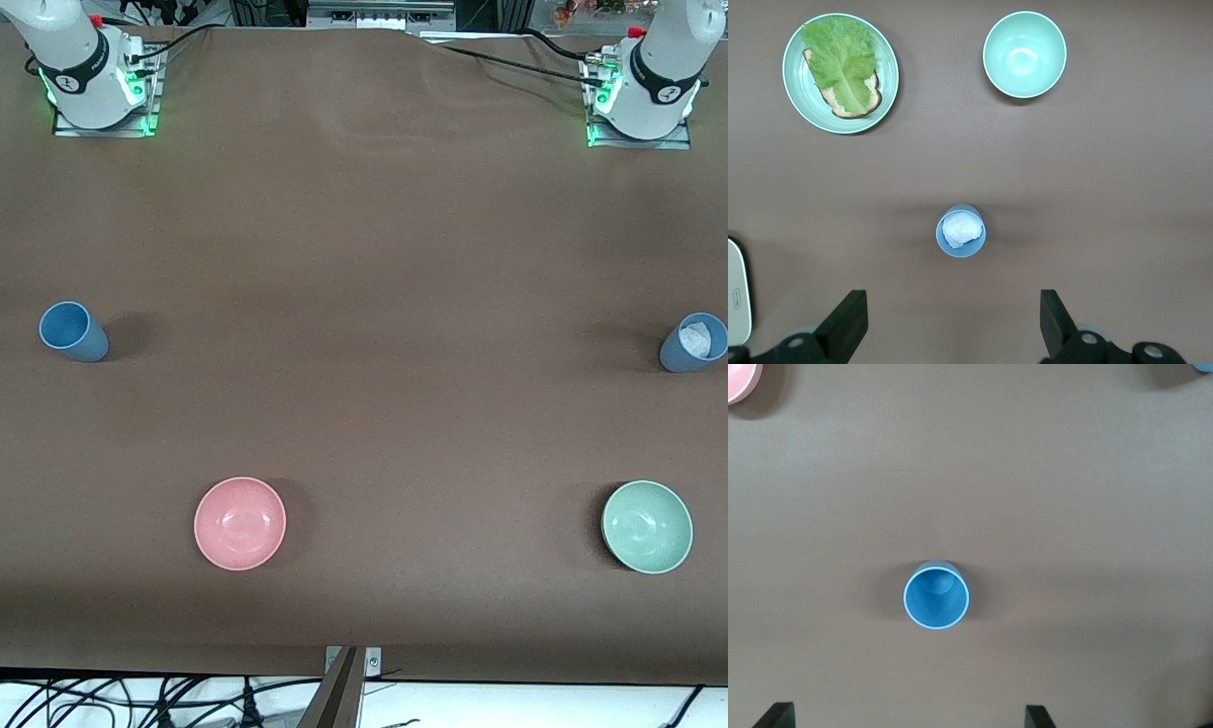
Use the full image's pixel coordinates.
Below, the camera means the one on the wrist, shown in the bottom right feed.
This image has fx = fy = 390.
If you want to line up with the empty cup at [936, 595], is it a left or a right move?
right
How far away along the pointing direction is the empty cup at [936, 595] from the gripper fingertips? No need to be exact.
~41cm
